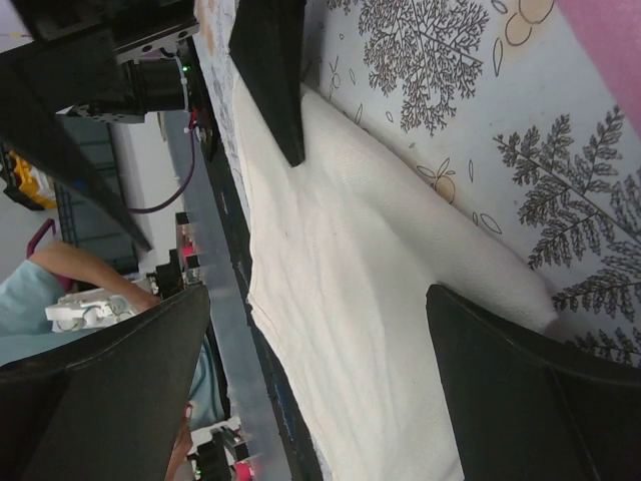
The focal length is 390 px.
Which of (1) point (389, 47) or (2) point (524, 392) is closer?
(2) point (524, 392)

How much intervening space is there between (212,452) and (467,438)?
1.105 meters

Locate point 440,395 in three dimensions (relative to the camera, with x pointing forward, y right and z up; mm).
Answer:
(160, 49, -62)

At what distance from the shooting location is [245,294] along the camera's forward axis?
47.2 centimetres

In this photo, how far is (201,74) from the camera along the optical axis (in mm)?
462

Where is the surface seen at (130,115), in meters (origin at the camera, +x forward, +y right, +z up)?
(0.458, -0.223, 0.151)

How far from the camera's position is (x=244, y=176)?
319 millimetres

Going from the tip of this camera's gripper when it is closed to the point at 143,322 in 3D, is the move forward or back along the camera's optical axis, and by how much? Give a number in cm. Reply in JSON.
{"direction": "back", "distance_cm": 4.7}

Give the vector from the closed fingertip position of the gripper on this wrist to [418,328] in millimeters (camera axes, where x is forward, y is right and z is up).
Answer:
(16, 42, -16)

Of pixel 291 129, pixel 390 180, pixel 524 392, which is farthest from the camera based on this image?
pixel 291 129

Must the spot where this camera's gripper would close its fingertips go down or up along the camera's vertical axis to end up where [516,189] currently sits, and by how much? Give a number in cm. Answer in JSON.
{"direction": "up", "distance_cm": 3.5}

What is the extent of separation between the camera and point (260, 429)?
0.586m

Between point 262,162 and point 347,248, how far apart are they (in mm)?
120

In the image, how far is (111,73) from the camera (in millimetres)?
181

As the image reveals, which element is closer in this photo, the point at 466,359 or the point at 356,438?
the point at 466,359

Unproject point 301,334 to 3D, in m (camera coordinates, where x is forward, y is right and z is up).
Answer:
(0.299, -0.014, -0.068)

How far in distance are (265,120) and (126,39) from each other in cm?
7.6

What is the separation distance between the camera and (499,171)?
116mm

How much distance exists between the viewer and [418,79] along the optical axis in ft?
0.455

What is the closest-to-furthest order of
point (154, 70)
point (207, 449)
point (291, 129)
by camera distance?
1. point (291, 129)
2. point (154, 70)
3. point (207, 449)

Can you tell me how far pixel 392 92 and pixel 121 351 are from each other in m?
0.129

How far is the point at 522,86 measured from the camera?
0.104 metres

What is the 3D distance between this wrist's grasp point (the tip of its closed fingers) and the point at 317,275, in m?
0.096

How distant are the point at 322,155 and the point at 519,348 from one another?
0.138 m

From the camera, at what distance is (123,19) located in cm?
17.7

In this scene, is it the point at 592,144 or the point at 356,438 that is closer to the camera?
the point at 592,144

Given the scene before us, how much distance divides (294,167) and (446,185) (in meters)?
0.127
